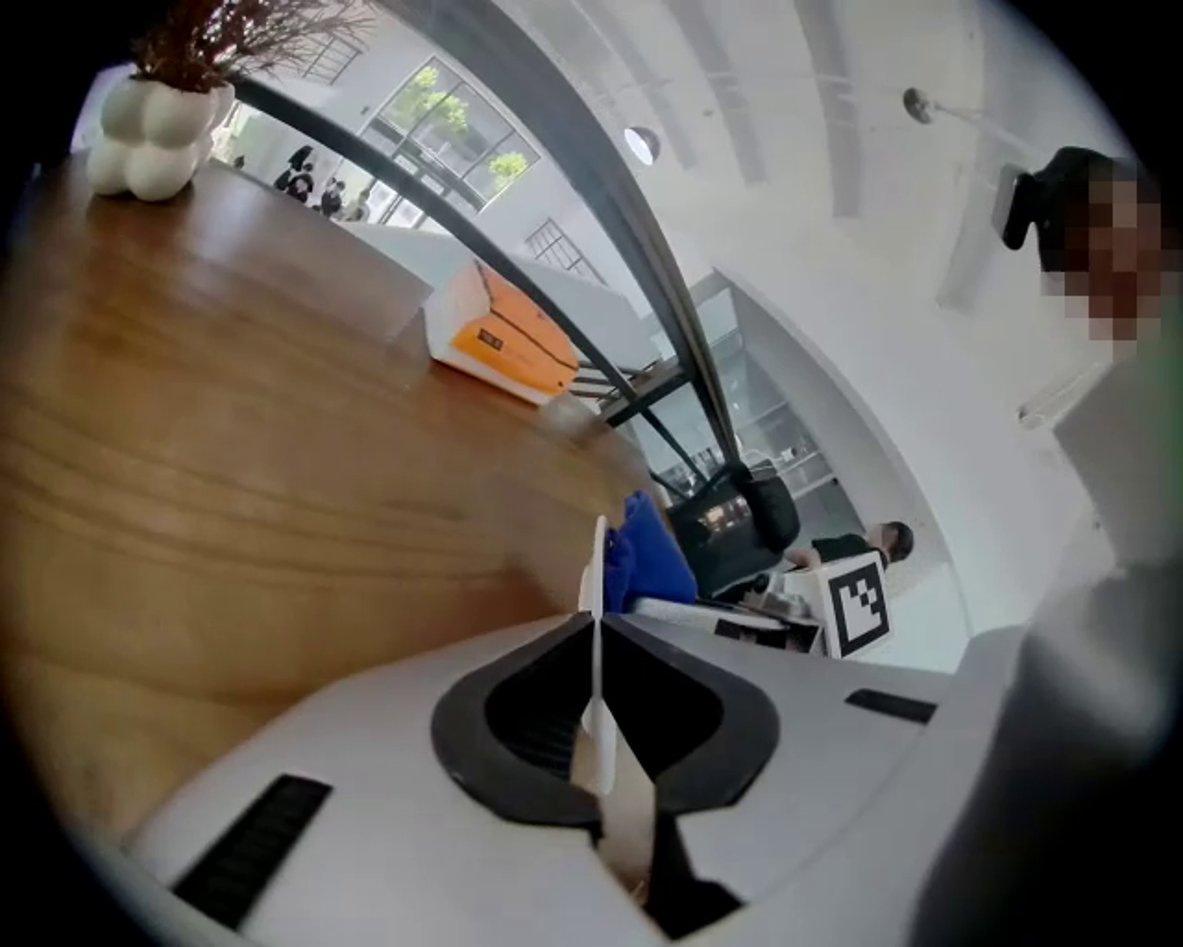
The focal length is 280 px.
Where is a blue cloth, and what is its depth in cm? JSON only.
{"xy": [642, 557], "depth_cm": 17.2}
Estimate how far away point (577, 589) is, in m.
0.240
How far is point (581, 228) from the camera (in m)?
4.374
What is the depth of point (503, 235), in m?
5.038
